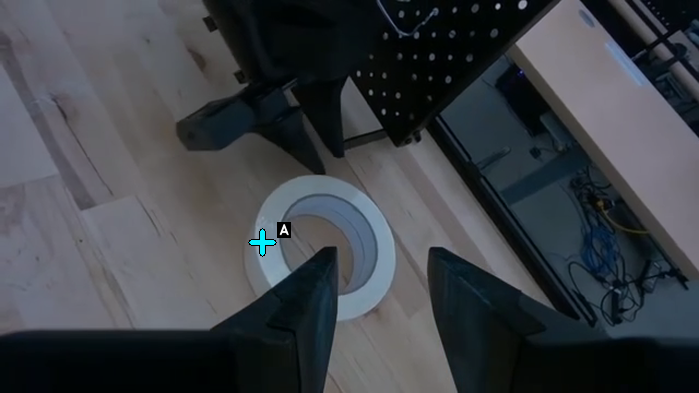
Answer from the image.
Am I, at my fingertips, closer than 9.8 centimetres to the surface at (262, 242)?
no
